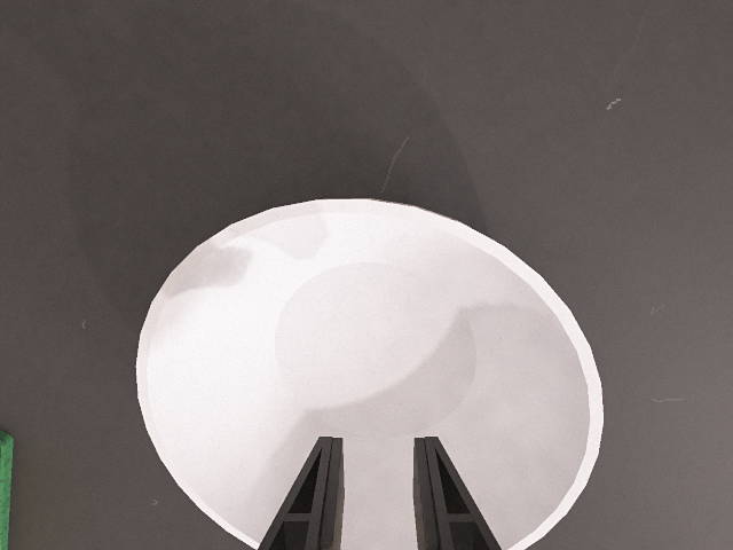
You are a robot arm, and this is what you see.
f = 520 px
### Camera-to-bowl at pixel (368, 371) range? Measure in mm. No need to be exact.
About 168 millimetres

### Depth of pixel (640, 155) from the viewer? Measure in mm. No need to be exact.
About 135 millimetres

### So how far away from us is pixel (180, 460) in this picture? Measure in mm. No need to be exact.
About 152 millimetres

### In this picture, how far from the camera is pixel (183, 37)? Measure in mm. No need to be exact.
About 138 millimetres

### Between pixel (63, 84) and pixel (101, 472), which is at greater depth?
Pixel (101, 472)

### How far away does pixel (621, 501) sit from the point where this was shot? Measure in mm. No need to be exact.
About 180 millimetres

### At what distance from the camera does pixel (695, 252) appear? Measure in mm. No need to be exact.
About 143 millimetres

